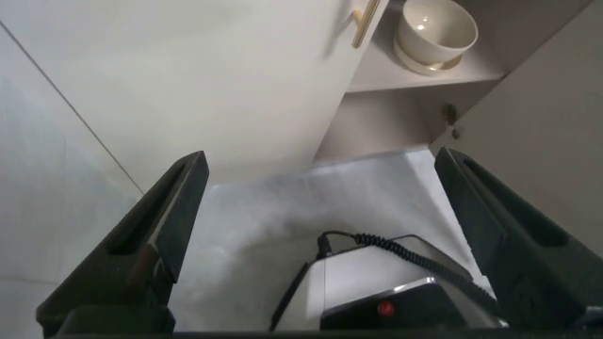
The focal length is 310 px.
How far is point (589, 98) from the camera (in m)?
0.53
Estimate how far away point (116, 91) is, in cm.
37.0
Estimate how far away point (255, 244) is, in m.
0.80
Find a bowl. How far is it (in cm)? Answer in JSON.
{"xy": [435, 30], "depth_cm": 64.3}
